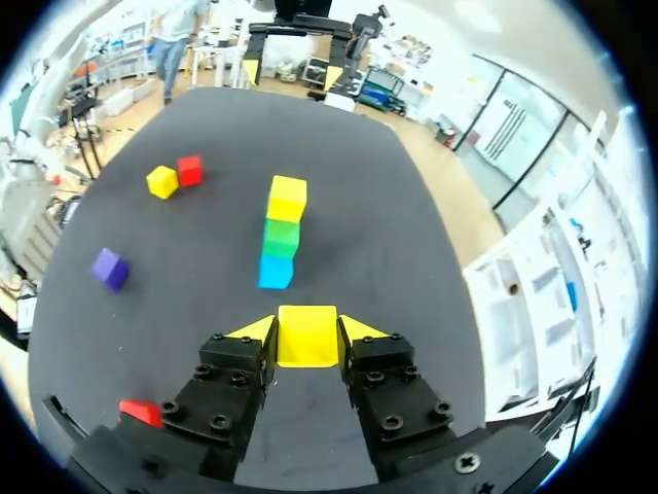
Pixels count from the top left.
1. Split the photo with one vertical cut so the yellow cube near (162, 179) and the green cube near (282, 234) land in different parts: is the green cube near (282, 234) in the right or left part?
right
2. If this photo were flipped top-to-bottom, would the green cube near (282, 234) be to the left or right of the yellow cube near (162, 179)?
right
